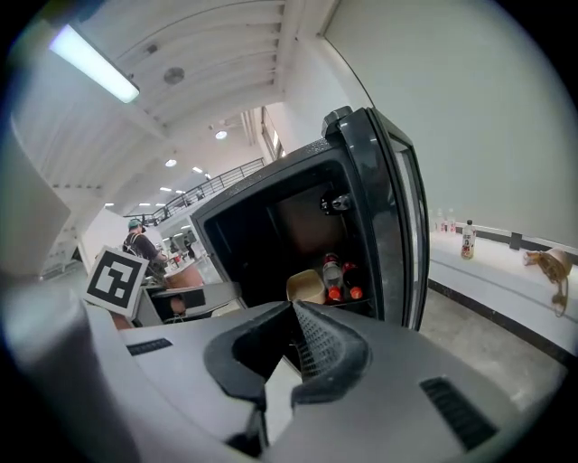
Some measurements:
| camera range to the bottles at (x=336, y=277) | 0.44 m |
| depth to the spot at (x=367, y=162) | 0.15 m |
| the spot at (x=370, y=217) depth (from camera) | 0.18 m |
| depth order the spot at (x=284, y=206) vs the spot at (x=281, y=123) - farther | the spot at (x=281, y=123) |
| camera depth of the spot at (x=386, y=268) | 0.19 m |
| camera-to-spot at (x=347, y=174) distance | 0.20 m |
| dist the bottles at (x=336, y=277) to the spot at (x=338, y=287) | 0.05 m |
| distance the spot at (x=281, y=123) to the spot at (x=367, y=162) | 3.22 m |
